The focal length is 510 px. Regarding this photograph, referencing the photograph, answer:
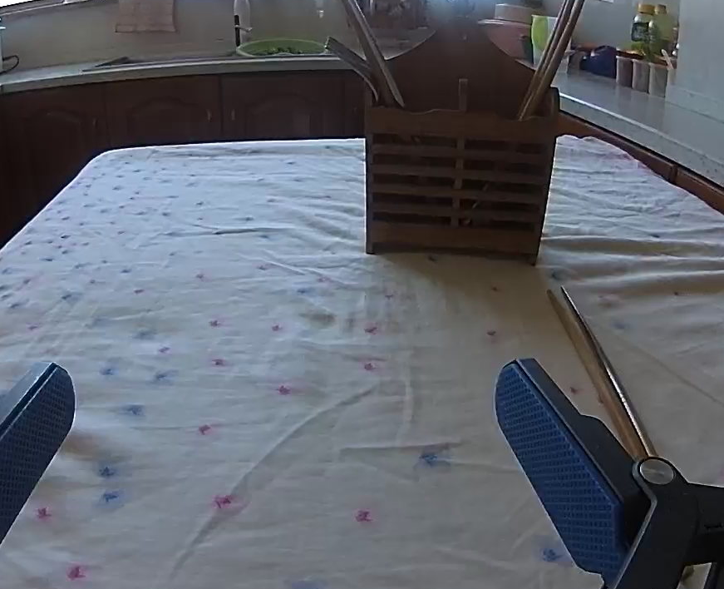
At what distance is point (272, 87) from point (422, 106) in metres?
1.066

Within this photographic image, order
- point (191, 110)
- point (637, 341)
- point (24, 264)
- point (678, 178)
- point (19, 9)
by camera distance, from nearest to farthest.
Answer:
point (637, 341) < point (24, 264) < point (678, 178) < point (191, 110) < point (19, 9)

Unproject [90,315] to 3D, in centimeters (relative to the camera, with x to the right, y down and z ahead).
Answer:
(-17.4, 1.8, 30.0)

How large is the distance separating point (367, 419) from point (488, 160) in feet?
0.700

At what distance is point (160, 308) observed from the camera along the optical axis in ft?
1.035

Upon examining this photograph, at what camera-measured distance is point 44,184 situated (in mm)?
1335

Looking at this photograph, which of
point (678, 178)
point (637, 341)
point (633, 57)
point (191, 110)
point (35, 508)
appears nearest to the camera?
point (35, 508)

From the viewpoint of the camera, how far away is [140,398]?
243mm

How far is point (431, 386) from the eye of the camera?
0.269 metres

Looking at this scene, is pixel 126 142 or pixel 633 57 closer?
pixel 633 57

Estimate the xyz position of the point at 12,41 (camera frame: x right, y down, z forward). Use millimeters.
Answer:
(-1392, -990, 1523)

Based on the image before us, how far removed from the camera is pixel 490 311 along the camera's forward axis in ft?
1.098

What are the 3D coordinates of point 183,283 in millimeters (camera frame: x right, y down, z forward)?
(-124, -6, 344)

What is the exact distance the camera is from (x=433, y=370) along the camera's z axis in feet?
0.919

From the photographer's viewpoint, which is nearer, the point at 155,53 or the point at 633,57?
the point at 633,57

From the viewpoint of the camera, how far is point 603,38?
1.425 meters

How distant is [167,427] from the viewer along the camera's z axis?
22.8 centimetres

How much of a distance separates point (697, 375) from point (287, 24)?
1.824m

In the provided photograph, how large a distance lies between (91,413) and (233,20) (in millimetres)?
1803

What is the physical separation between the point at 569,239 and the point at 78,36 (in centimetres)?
194.7

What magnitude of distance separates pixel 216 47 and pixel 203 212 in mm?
1526

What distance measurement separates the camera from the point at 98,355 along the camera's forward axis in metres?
0.267

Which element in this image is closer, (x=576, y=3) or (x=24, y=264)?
(x=576, y=3)
